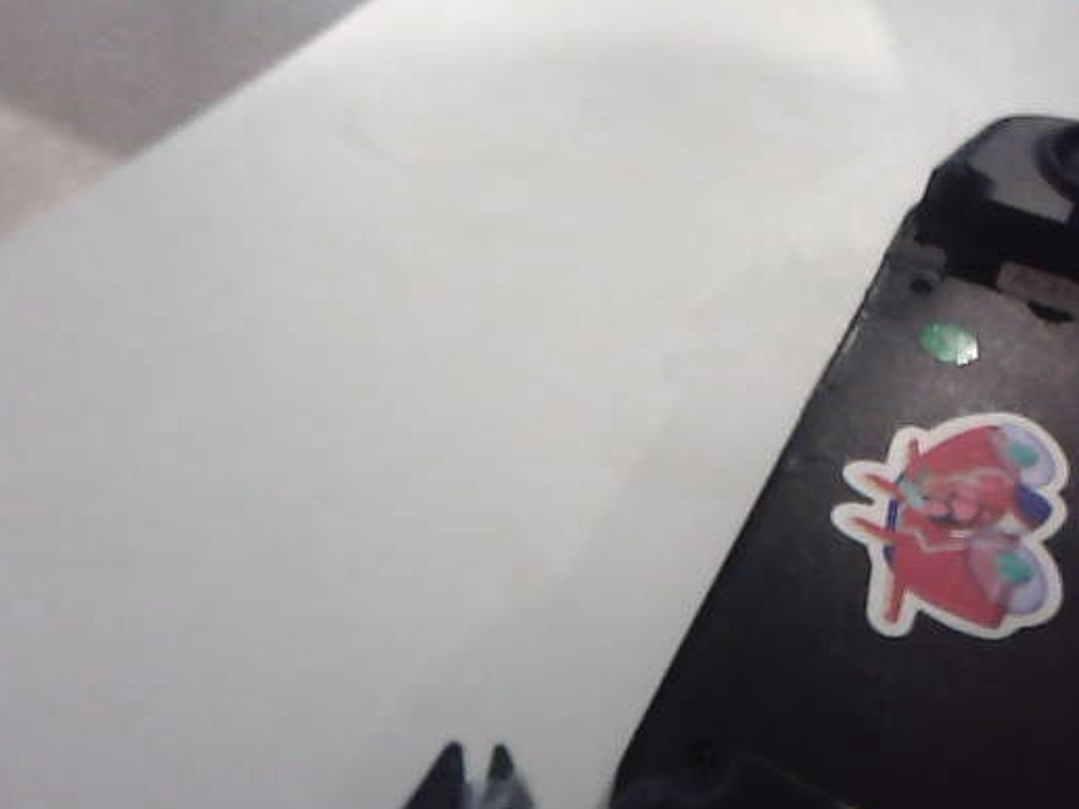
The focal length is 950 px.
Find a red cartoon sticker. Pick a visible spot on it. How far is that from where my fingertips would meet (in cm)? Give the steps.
Where the fingertips would meet: pixel (470, 781), depth ≈ 9.5 cm
Red cartoon sticker: pixel (956, 523), depth ≈ 15.0 cm
Forward = object depth − fingertip depth = 15.0 − 9.5 = 5.5 cm
Right of the fingertips ≈ 7.1 cm
Down from the fingertips ≈ -1.9 cm
Straight-line distance = √(forward² + right² + down²) = √(5.5² + 7.1² + (-1.9)²) = 9.2 cm
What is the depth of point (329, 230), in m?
0.216
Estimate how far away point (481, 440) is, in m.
0.185
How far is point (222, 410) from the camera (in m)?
0.182
